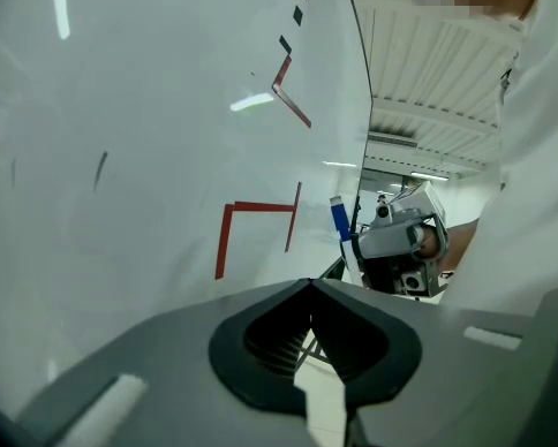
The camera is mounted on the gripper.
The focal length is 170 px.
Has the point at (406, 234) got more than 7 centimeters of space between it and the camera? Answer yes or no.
Yes
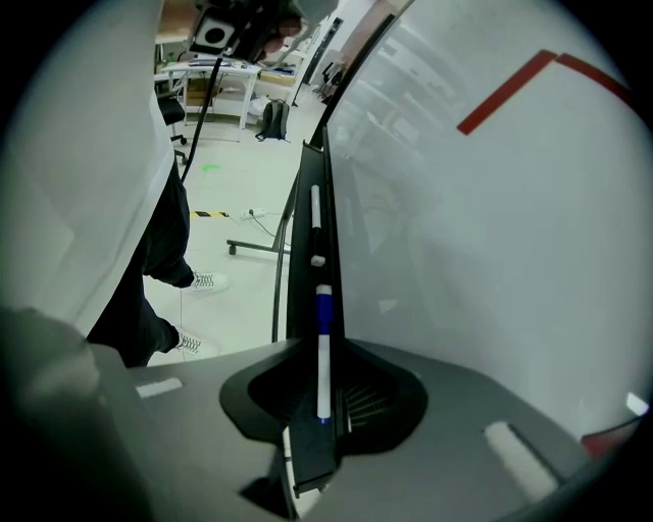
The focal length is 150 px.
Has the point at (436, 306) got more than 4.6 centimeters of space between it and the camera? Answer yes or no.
Yes
